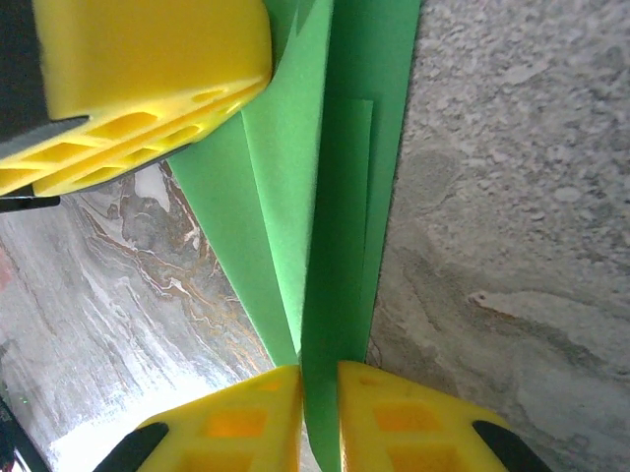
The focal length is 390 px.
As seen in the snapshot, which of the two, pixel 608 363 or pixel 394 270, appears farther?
pixel 394 270

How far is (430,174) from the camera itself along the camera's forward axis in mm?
73

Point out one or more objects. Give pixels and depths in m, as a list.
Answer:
- paper (295, 197): 0.084 m

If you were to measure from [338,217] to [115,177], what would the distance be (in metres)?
0.063

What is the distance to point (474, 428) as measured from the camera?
0.061m

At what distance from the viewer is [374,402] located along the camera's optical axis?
70mm

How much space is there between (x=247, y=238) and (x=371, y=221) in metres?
0.039

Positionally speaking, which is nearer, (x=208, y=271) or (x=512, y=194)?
(x=512, y=194)

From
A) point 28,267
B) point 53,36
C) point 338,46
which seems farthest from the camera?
point 28,267

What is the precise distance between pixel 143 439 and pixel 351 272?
0.049m

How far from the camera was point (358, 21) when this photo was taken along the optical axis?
0.070 m

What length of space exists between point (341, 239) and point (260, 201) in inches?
0.92

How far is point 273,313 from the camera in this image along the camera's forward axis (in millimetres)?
104

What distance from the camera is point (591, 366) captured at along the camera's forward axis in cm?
6.4

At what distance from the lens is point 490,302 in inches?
2.81

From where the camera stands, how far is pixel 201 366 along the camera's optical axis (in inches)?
5.43

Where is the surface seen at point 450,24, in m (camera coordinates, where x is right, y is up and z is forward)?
(0.023, 0.036, 0.065)

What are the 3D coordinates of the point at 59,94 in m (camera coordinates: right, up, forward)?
(-0.035, 0.019, 0.052)
